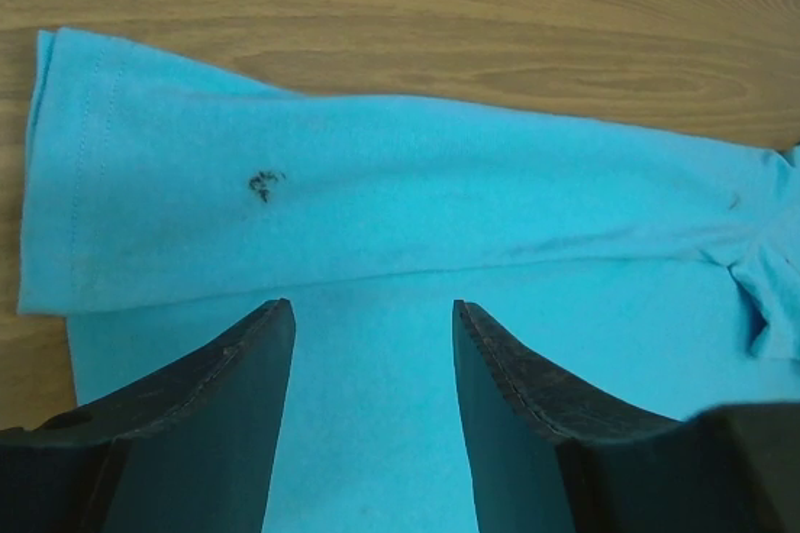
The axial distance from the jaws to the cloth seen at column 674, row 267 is 12.6 cm.
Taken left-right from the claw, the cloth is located 17.7 cm right.
